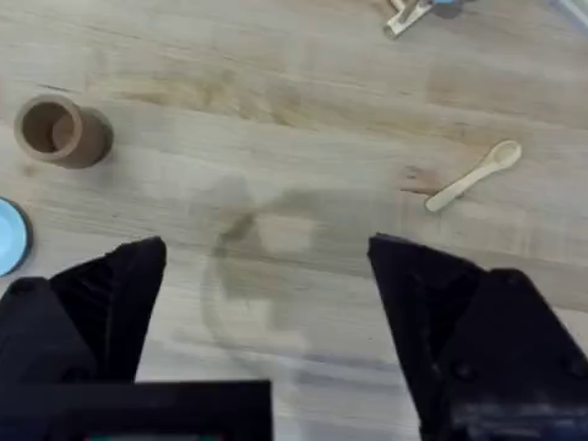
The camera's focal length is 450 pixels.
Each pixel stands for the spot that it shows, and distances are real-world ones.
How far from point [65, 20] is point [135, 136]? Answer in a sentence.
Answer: Taking depth into account, point [135, 136] and point [65, 20] are 0.133m apart.
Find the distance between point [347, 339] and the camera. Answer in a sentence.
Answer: Looking through the camera, point [347, 339] is about 0.447m away.
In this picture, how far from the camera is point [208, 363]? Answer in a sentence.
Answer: The camera sees point [208, 363] at a depth of 0.435m.
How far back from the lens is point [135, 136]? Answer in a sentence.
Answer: Measured from the camera, point [135, 136] is 0.428m away.
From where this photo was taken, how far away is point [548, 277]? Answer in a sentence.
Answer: The estimated depth of point [548, 277] from the camera is 0.466m.
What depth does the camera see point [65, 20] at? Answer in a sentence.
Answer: The depth of point [65, 20] is 0.422m.
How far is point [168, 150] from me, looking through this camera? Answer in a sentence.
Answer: The depth of point [168, 150] is 0.431m.
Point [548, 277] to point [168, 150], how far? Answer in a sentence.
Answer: The Euclidean distance from point [548, 277] to point [168, 150] measures 0.398m.
